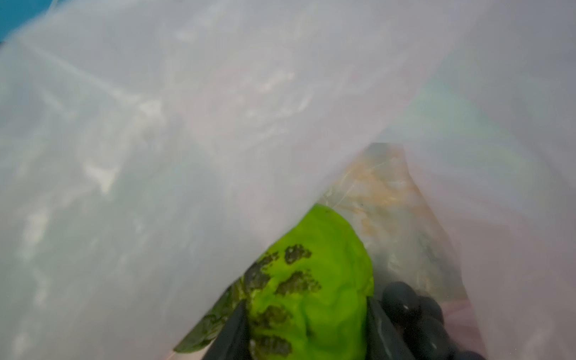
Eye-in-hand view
[request] Using depth, how far is the spot at column 552, row 194 from the spot at column 484, row 97? Round it. Write numbers in words.
[reply] seven centimetres
[request] Find the distance between the spot at column 471, row 138 and the camera. Round it. Write numbers in words.
[reply] fifteen centimetres
[request] Figure out whether the spot at column 484, row 97 or the spot at column 425, row 338 is nearer the camera.
[reply] the spot at column 425, row 338
[request] Depth reading at the spot at column 552, row 194? Round it. Write numbers in words.
[reply] fourteen centimetres
[request] camera to the spot at column 450, row 127 distance pls
Round it. Write numbers in words.
[reply] sixteen centimetres
